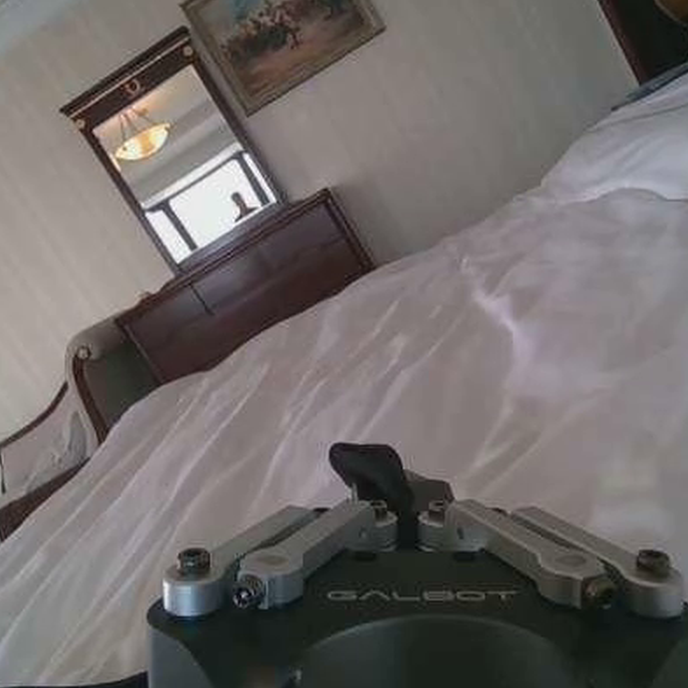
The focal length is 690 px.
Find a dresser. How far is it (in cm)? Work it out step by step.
Position in the image: (300, 254)
Edge pixels: (138, 349), (347, 224)
Size in the image = sqrt((347 - 138)**2 + (349 - 224)**2) = 244 px
Real size ~ 111.1 cm
Distance = focal length * real size / size in the image = 690 * 111.1 / 244 = 314.2 cm
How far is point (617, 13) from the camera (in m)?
3.132
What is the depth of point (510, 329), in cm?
66.8
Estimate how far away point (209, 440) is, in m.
0.901
